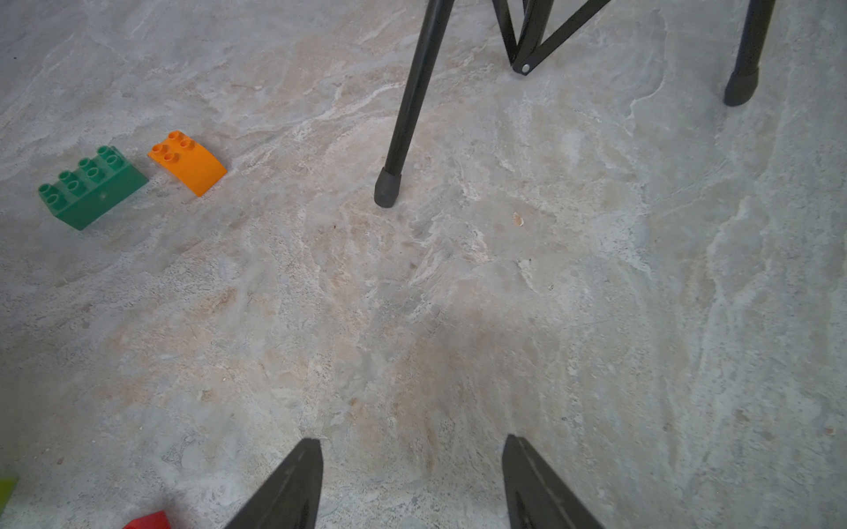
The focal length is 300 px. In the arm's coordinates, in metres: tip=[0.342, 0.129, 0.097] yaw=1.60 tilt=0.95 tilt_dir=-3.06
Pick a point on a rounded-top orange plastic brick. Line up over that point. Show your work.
Rounded-top orange plastic brick: pixel (188, 162)
Spot straight below the gripper: (420, 448)
Error right in the image ≈ -0.188 m
Error up in the image ≈ 0.191 m
Image right, in the arm's axes = (cos(yaw), sin(yaw)) = (cos(1.60), sin(1.60)) = (-0.029, 1.000)
Image up, in the arm's axes = (-sin(yaw), cos(yaw)) = (-1.000, -0.029)
Move = error right · image right + error up · image up = -0.188 · (-0.029, 1.000) + 0.191 · (-1.000, -0.029) = (-0.186, -0.194) m
New position = tip + move = (0.342, 0.129) + (-0.186, -0.194) = (0.156, -0.065) m
Distance to move = √((-0.186)² + (-0.194)²) = 0.269 m
Lined up to begin with (within 0.02 m)? 0.269 ≥ 0.02, so no
